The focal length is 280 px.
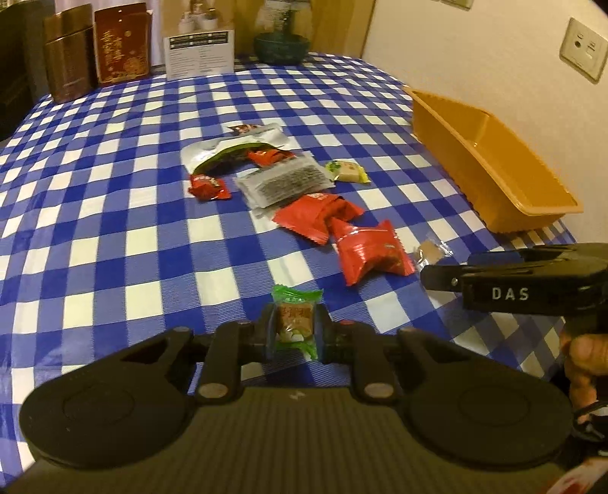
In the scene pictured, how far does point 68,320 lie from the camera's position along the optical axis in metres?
0.15

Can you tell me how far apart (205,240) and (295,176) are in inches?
3.79

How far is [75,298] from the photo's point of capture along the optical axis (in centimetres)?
16.2

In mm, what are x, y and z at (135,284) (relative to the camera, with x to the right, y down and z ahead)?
(-117, 33, 181)

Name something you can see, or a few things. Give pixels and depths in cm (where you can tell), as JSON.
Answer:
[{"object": "grey-speckled packet", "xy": [283, 184], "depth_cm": 24.2}, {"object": "orange tray", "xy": [448, 125], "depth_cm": 29.1}, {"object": "socket", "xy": [583, 48]}, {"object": "red box", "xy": [122, 42], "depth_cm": 36.1}, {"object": "white carton", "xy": [200, 53], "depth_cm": 42.6}, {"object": "small green-wrapped snack", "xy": [295, 319], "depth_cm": 13.9}]

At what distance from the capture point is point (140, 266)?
7.57 inches

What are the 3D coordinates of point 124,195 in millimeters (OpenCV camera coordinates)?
(-167, -44, 237)

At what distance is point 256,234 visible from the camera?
23.0cm

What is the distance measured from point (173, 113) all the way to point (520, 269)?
0.43 m

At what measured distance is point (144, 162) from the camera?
0.894 ft

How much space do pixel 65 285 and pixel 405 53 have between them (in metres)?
0.78

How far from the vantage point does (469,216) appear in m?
0.28

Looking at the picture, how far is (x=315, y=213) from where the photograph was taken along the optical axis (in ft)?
0.71

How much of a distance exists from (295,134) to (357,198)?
0.426ft

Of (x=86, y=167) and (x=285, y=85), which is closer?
(x=86, y=167)

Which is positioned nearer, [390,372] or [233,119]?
[390,372]

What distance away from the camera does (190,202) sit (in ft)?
0.80

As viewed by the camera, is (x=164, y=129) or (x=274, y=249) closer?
(x=274, y=249)
